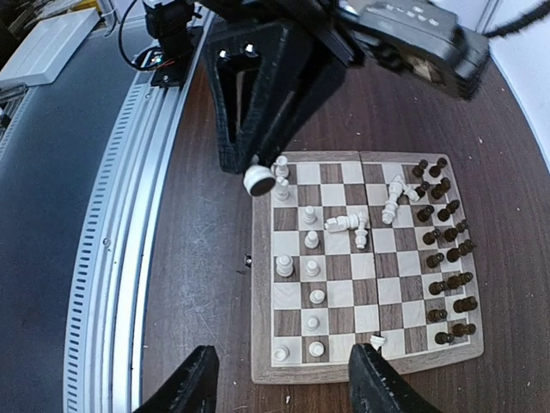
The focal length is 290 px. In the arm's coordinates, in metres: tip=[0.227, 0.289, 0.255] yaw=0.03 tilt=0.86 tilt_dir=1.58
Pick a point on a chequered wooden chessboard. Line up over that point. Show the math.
Chequered wooden chessboard: at (375, 286)
Where the gripper would land: (281, 344)
Gap right in the picture ≈ 0.108 m
Gap up in the picture ≈ 0.060 m
Picture right, in the arm's axes = (cos(yaw), sin(yaw)) = (cos(0.03), sin(0.03)) = (1.000, 0.030)
Picture up, in the arm's axes = (-sin(yaw), cos(yaw)) = (-0.030, 1.000)
Move = gap right × picture right + gap up × picture up = 0.108 × (1.000, 0.030) + 0.060 × (-0.030, 1.000) = (0.106, 0.063) m
Goal = tip + move = (0.227, 0.289) + (0.106, 0.063) = (0.333, 0.352) m
Length of the move = √(0.106² + 0.063²) = 0.123 m
Already lined up (within 0.02 m)? 0.123 ≥ 0.02, so no
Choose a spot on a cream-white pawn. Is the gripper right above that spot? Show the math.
Cream-white pawn: at (315, 348)
Where the gripper would land: (281, 344)
Gap right in the picture ≈ 0.036 m
Gap up in the picture ≈ -0.005 m
Picture right, in the arm's axes = (cos(yaw), sin(yaw)) = (cos(0.03), sin(0.03)) = (1.000, 0.030)
Picture up, in the arm's axes = (-sin(yaw), cos(yaw)) = (-0.030, 1.000)
Move = gap right × picture right + gap up × picture up = 0.036 × (1.000, 0.030) + (-0.005) × (-0.030, 1.000) = (0.036, -0.004) m
Goal = tip + move = (0.227, 0.289) + (0.036, -0.004) = (0.263, 0.285) m
Length of the move = √(0.036² + (-0.004)²) = 0.036 m
Lined up (within 0.02 m)? 0.036 ≥ 0.02, so no
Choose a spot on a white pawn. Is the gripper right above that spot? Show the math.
White pawn: at (284, 262)
Where the gripper would land: (281, 344)
Gap right in the picture ≈ 0.004 m
Gap up in the picture ≈ 0.090 m
Picture right, in the arm's axes = (cos(yaw), sin(yaw)) = (cos(0.03), sin(0.03)) = (1.000, 0.030)
Picture up, in the arm's axes = (-sin(yaw), cos(yaw)) = (-0.030, 1.000)
Move = gap right × picture right + gap up × picture up = 0.004 × (1.000, 0.030) + 0.090 × (-0.030, 1.000) = (0.001, 0.090) m
Goal = tip + move = (0.227, 0.289) + (0.001, 0.090) = (0.228, 0.379) m
Length of the move = √(0.001² + 0.090²) = 0.090 m
Lined up (within 0.02 m)? 0.090 ≥ 0.02, so no
